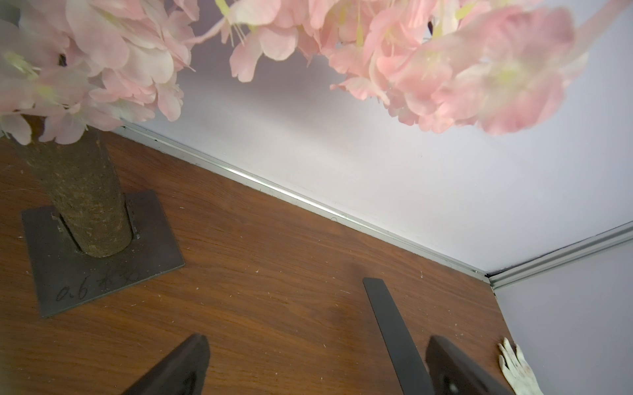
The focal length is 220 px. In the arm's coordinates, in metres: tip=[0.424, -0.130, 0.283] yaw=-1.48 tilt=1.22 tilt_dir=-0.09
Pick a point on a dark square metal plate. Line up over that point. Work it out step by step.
Dark square metal plate: at (75, 277)
Spot straight below the gripper: (225, 384)
Error right in the picture ~ -0.199 m
Error up in the picture ~ 0.092 m
Picture right, in the arm's axes = (cos(yaw), sin(yaw)) = (cos(-1.48), sin(-1.48)) = (0.091, -0.996)
Picture up, in the arm's axes = (-sin(yaw), cos(yaw)) = (0.996, 0.091)
Move = error right * picture right + error up * picture up = -0.199 * (0.091, -0.996) + 0.092 * (0.996, 0.091) = (0.074, 0.207) m
Target = tip + move = (0.424, -0.130) + (0.074, 0.207) = (0.498, 0.077) m
Length of the move = sqrt(0.074**2 + 0.207**2) = 0.220 m
Lined up already (within 0.02 m)? 0.220 >= 0.02, so no
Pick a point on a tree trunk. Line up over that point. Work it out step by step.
Tree trunk: at (73, 169)
Spot straight below the gripper: (225, 384)
Error right in the picture ~ -0.173 m
Error up in the picture ~ 0.117 m
Picture right, in the arm's axes = (cos(yaw), sin(yaw)) = (cos(-1.48), sin(-1.48)) = (0.091, -0.996)
Picture up, in the arm's axes = (-sin(yaw), cos(yaw)) = (0.996, 0.091)
Move = error right * picture right + error up * picture up = -0.173 * (0.091, -0.996) + 0.117 * (0.996, 0.091) = (0.101, 0.183) m
Target = tip + move = (0.424, -0.130) + (0.101, 0.183) = (0.525, 0.053) m
Length of the move = sqrt(0.101**2 + 0.183**2) = 0.209 m
Lined up already (within 0.02 m)? 0.209 >= 0.02, so no
